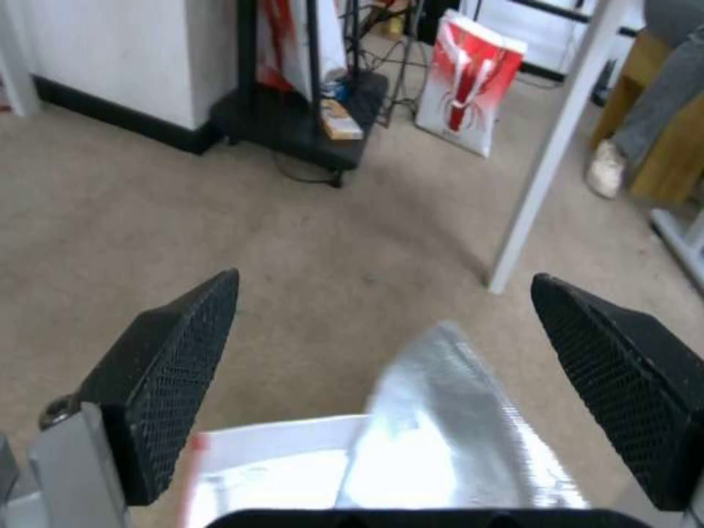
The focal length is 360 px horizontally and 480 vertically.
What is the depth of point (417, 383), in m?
0.243
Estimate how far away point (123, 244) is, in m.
0.691
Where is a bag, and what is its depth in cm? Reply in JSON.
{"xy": [475, 64], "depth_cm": 120.6}
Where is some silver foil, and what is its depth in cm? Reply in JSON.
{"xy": [480, 453], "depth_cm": 23.8}
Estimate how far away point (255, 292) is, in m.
0.678
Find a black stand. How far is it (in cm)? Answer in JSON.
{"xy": [260, 114], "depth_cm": 99.7}
